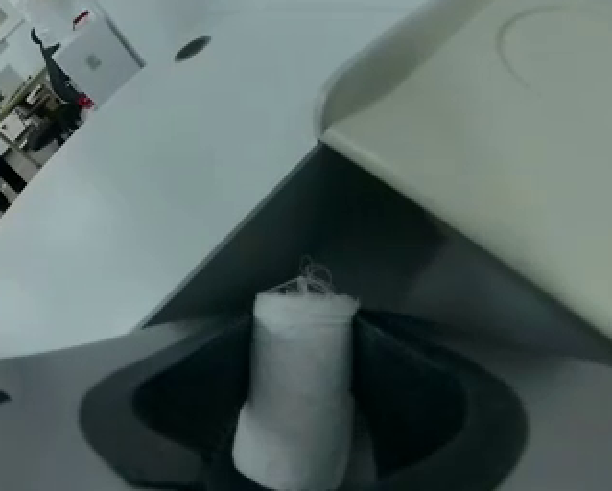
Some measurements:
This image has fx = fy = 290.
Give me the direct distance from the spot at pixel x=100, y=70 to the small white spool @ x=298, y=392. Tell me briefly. 138.2 centimeters or so.
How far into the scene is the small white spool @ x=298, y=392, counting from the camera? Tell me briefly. 10.5 centimeters.
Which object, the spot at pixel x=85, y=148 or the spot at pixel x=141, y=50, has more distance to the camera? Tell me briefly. The spot at pixel x=141, y=50 is the farther one.
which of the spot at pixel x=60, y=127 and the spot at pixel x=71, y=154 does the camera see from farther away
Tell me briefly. The more distant is the spot at pixel x=60, y=127.
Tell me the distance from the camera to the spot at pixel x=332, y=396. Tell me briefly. The spot at pixel x=332, y=396 sits about 10.6 centimeters away.
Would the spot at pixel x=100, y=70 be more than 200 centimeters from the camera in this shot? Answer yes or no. No
